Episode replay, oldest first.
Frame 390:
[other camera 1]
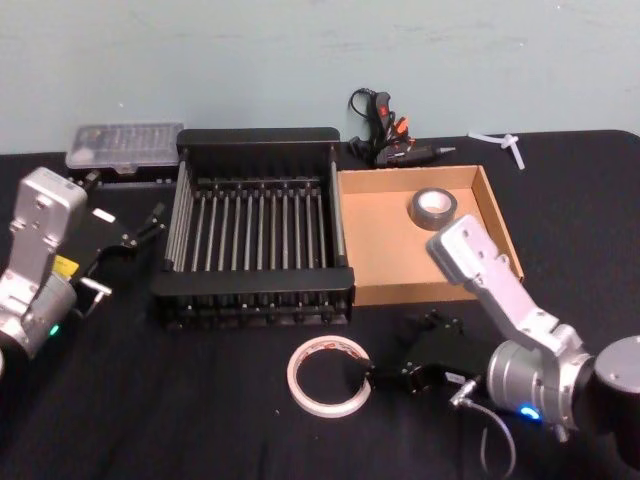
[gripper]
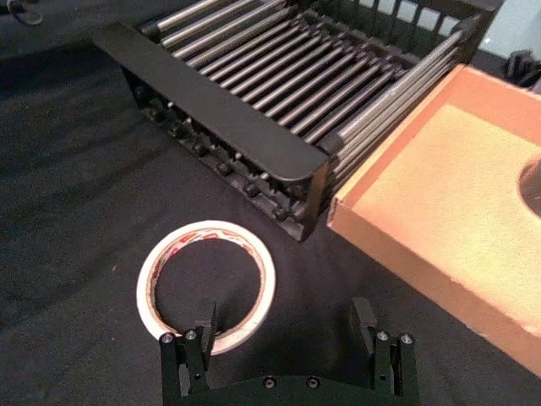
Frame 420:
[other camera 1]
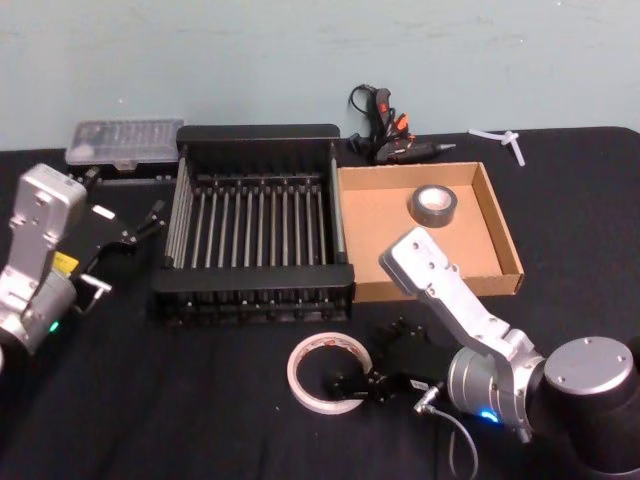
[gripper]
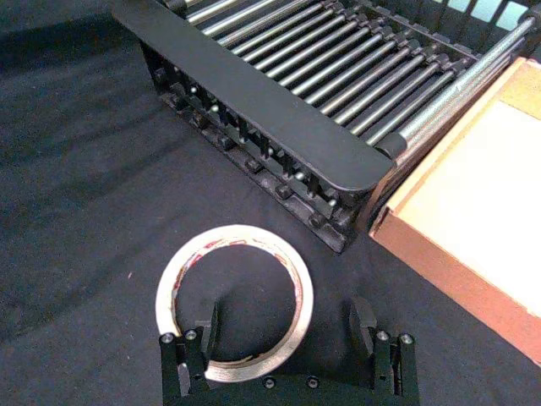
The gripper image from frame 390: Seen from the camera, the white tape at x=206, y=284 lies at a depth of 23.2cm.
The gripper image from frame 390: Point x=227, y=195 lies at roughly 27.5cm from the camera.
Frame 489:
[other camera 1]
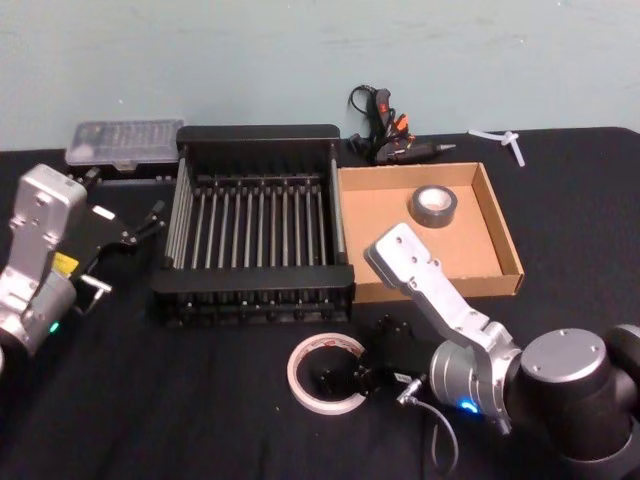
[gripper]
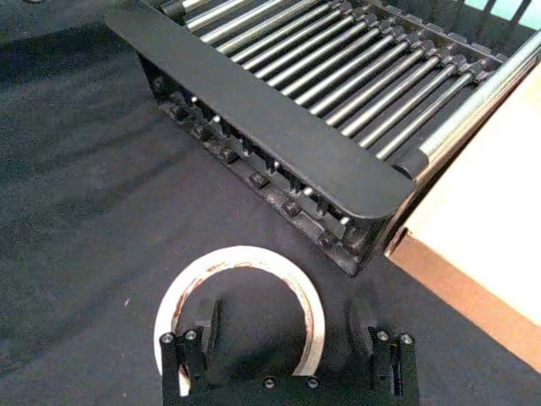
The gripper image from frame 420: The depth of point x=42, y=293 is 20.5cm.
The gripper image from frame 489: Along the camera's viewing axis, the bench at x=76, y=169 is 25.3cm out.
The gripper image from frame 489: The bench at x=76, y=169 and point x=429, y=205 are 24.9cm apart.
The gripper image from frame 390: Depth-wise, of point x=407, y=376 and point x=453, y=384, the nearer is point x=407, y=376.
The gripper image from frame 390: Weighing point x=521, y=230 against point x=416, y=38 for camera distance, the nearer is point x=521, y=230.
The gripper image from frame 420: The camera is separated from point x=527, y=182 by 25.0cm.
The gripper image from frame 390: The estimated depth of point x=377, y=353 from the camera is 14.8cm.
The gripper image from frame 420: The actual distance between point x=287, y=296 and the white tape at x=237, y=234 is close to 5.1cm.
